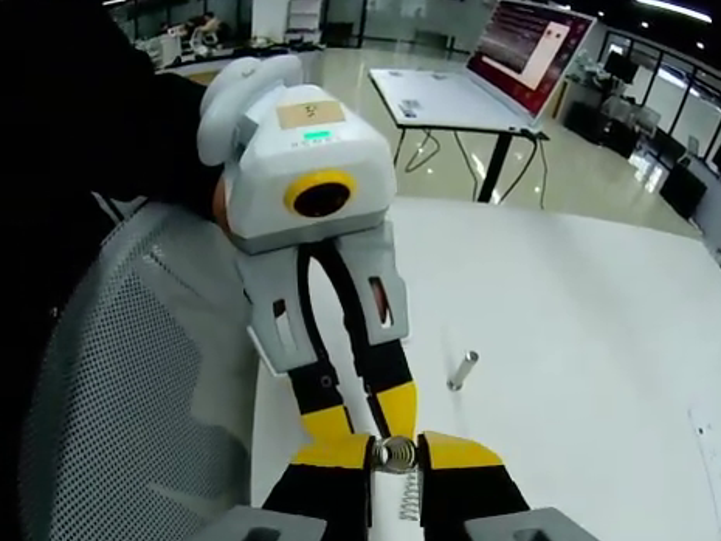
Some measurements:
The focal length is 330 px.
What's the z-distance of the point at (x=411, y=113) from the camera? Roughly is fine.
around 0.47 metres
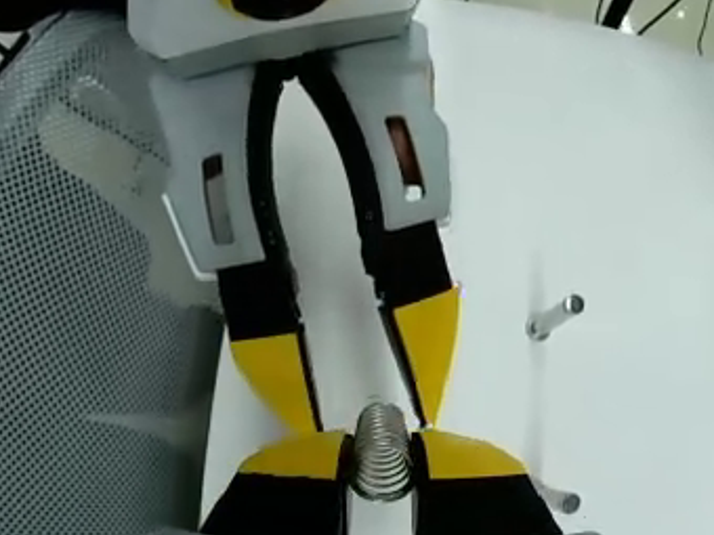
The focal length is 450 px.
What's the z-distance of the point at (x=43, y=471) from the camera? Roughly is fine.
around 0.18 metres
